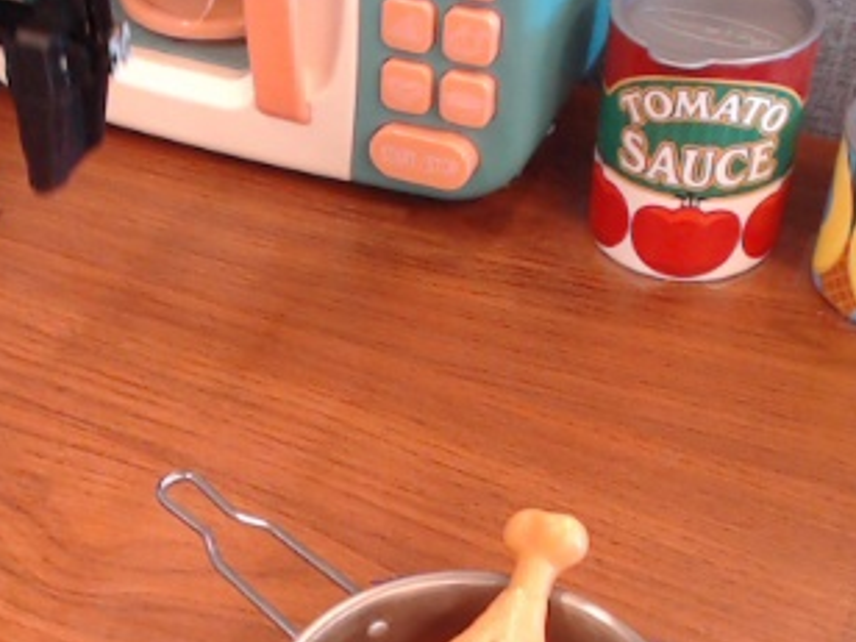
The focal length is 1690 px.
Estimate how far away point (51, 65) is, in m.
0.419
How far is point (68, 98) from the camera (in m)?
0.429
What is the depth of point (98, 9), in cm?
41.4
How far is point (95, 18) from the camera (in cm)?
41.6
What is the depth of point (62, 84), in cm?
42.4
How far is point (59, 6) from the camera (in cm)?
41.8
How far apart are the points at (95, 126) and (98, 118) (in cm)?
0.3
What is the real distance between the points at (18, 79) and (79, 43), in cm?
1.9
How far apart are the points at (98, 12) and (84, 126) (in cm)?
4.8
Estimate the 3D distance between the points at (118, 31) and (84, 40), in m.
0.009
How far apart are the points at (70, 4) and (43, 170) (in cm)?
4.7
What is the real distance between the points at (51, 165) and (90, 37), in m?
0.038
